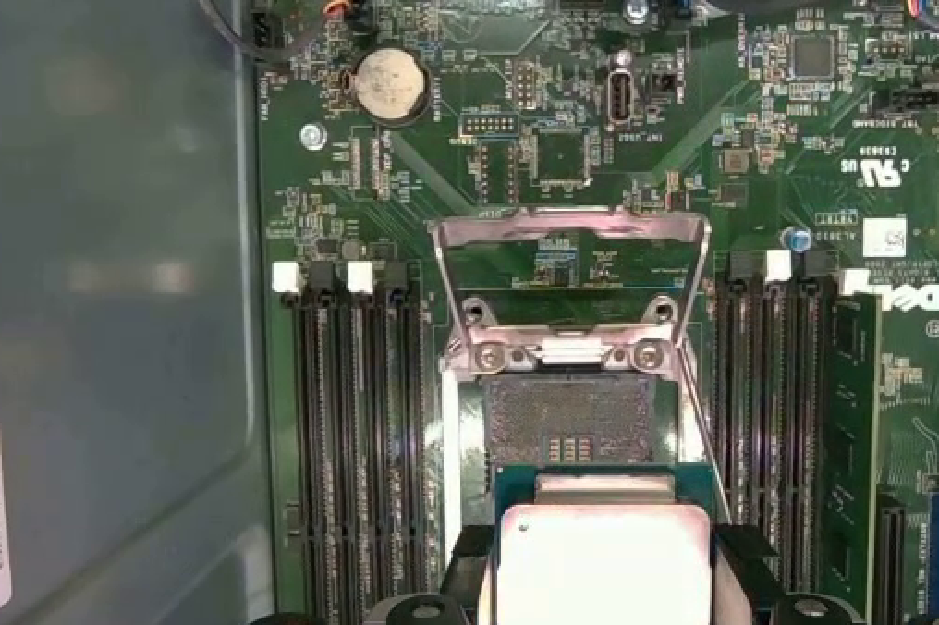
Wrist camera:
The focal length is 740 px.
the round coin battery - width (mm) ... 23
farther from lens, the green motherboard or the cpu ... green motherboard
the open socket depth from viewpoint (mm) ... 218
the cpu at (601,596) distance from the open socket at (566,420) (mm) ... 77
